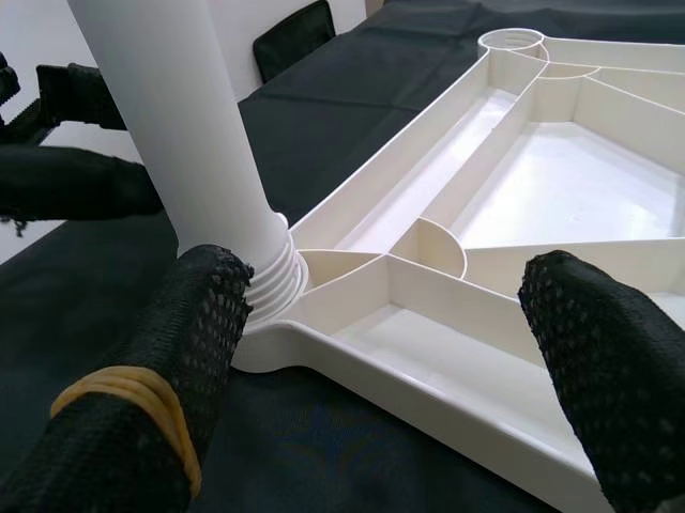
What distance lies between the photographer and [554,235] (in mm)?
248

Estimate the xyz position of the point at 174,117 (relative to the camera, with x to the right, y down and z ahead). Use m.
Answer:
(-0.055, -0.044, 0.141)

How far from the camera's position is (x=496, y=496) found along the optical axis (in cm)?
15.2

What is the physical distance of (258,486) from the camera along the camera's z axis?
0.543ft

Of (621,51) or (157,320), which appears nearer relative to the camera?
(157,320)

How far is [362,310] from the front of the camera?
0.213 metres

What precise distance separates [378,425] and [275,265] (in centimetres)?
8.0

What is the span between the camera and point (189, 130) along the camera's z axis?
5.70 inches

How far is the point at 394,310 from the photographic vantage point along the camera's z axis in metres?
0.216

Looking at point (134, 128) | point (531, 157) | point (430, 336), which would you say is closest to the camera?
point (134, 128)

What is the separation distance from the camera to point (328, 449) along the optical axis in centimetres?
17.2

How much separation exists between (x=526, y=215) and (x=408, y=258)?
93mm

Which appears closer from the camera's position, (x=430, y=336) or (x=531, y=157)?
(x=430, y=336)

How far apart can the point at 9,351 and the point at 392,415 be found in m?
0.211

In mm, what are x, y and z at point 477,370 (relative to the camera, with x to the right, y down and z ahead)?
(58, 52, 187)

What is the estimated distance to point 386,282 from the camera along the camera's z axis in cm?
21.2

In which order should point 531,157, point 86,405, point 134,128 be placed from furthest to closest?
point 531,157
point 134,128
point 86,405

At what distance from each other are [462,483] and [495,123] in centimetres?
27.9

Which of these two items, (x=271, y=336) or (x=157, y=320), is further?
(x=271, y=336)

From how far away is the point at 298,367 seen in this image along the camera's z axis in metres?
0.200

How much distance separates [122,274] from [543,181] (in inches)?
11.10

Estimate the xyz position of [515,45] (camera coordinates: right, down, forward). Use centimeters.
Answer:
(16.7, -19.9, 41.8)
